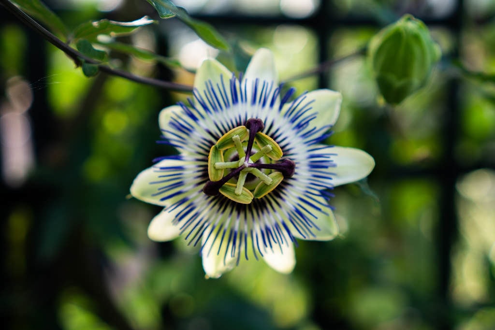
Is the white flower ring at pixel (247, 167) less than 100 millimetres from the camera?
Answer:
No.
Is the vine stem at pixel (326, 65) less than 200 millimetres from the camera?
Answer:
No.
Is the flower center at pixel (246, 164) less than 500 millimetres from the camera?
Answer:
Yes.
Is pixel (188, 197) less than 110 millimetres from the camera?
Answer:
No.
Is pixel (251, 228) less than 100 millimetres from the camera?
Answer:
No.
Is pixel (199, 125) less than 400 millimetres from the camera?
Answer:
Yes.
